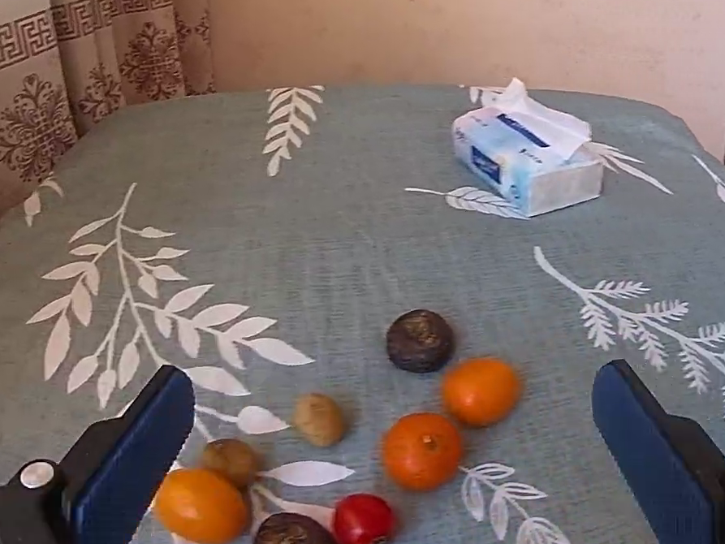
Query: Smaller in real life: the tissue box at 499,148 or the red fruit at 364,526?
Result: red fruit
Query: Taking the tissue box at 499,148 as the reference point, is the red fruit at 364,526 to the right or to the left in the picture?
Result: left
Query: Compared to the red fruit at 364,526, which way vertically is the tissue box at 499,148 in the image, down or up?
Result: up
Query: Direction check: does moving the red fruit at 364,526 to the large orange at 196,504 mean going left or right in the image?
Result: left
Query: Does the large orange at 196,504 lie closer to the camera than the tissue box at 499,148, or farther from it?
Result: closer
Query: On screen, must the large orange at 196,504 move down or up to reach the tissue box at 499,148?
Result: up
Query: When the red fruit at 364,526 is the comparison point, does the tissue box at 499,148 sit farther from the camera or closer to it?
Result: farther
